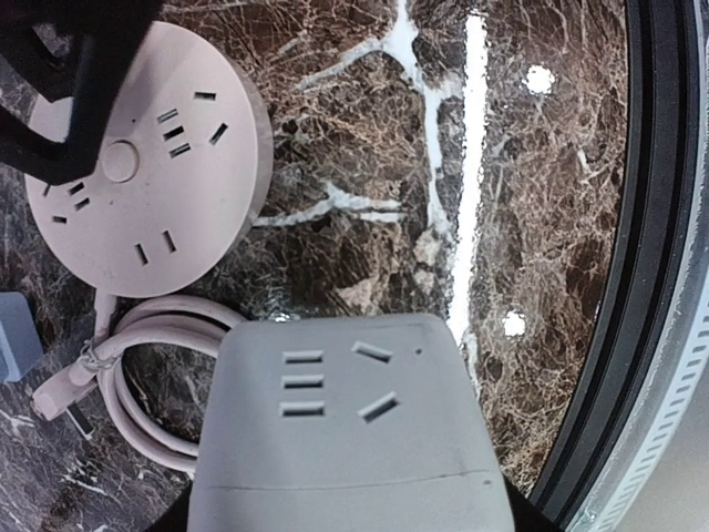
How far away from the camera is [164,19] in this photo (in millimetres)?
122

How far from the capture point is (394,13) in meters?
0.125

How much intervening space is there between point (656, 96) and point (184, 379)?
0.904 feet

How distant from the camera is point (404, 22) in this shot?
126mm

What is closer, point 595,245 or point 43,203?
point 43,203

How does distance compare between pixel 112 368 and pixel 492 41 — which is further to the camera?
pixel 112 368

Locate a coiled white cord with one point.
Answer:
(144, 376)

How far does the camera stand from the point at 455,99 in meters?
0.135

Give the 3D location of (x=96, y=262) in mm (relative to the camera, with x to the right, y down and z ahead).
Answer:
(-93, -2, 122)

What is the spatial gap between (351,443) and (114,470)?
0.751ft

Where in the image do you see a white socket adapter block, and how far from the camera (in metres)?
[345, 442], 0.061 metres

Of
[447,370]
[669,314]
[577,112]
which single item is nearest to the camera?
[447,370]

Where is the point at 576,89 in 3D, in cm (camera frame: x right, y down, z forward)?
(10.1, -7.8, 13.3)

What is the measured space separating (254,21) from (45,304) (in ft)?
0.566

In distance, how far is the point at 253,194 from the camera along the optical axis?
4.66 inches

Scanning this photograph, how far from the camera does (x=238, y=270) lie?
6.11 inches

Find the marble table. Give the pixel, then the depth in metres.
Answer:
(531,166), 0.144 metres

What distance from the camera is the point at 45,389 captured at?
0.135m

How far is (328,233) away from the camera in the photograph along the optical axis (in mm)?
151
